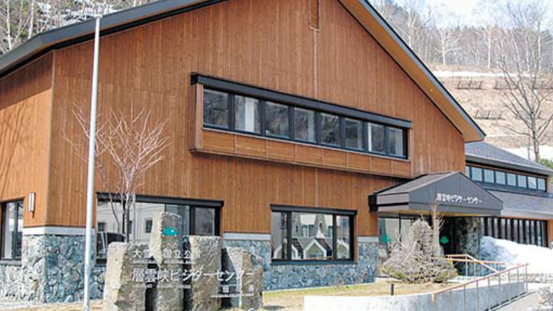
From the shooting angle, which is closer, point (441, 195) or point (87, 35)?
point (87, 35)

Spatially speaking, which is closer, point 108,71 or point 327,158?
point 108,71

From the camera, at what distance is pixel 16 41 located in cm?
3644

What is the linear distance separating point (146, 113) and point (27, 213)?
383 centimetres

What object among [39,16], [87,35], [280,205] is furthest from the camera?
[39,16]

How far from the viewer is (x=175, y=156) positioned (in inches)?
683

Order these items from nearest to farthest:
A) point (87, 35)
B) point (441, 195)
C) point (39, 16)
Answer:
1. point (87, 35)
2. point (441, 195)
3. point (39, 16)

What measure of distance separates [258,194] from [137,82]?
4.98m

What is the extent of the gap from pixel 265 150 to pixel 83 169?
5.60 meters

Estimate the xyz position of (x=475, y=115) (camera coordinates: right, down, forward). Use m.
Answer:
(23.13, -4.68, 75.46)

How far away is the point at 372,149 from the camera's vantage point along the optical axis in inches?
907

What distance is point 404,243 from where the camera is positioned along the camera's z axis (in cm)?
2250

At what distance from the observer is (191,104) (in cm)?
1774

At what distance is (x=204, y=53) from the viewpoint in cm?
1835

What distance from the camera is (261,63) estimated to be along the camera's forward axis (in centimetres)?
1983

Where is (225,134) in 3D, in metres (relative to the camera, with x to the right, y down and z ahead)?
(-1.42, -0.59, 18.15)

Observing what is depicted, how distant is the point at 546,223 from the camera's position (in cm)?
3362

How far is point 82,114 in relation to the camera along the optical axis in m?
15.8

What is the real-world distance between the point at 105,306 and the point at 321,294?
22.9 feet

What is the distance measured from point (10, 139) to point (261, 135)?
6.94m

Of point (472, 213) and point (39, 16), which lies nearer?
point (472, 213)

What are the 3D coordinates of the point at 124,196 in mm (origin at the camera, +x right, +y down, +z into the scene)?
(-3786, 1017, 16096)

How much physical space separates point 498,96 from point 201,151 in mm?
68168
